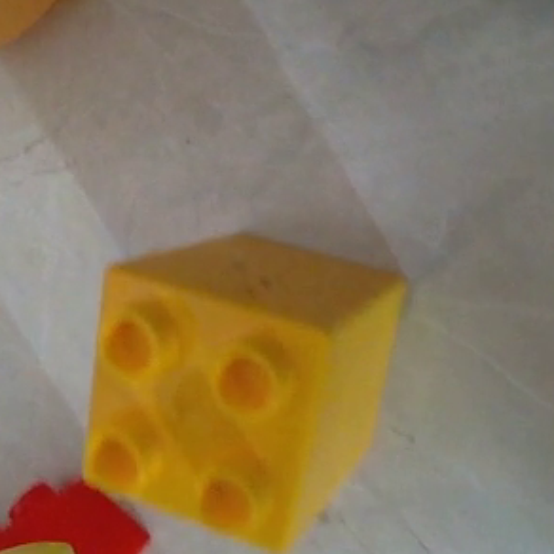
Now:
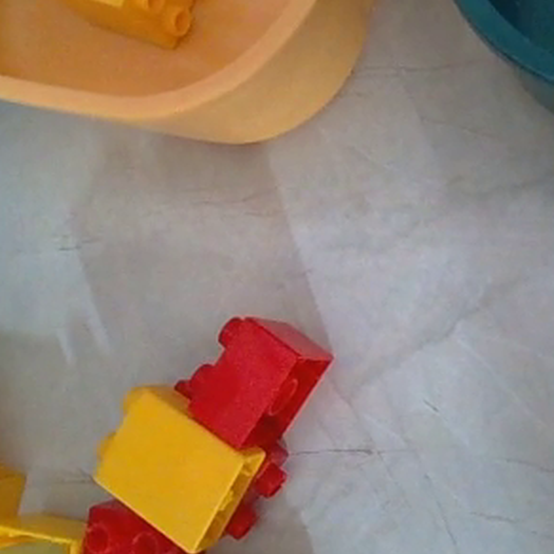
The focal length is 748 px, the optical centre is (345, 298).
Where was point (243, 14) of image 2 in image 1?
out of view
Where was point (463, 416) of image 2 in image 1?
[460, 443]
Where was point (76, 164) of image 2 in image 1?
out of view
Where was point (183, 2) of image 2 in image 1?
out of view
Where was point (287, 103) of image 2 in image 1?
out of view
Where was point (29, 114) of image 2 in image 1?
out of view
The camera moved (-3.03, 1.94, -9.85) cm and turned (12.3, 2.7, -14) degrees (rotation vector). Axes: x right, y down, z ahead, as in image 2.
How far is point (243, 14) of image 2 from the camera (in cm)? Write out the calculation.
Match in image 1: out of view, so can't triangulate
Estimated depth: about 24.5 cm
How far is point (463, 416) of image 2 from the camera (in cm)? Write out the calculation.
Match in image 1: (460, 443)
Lens distortion: small
Without the rotation = (460, 443) rotated by (-12.3, -2.7, 14) degrees = (370, 638)
Shift in y = 638 - 416 = 222 px
Pixels from centre = 638 - 298 = 340 px
Depth = (focal length * move down - pixels from centre * move ahead) / shift = (748 * 1.94 - 340 * (-9.85)) / 222 = (1451.12 - (-3349)) / 222 = 4800.12 / 222 = 21.6 cm
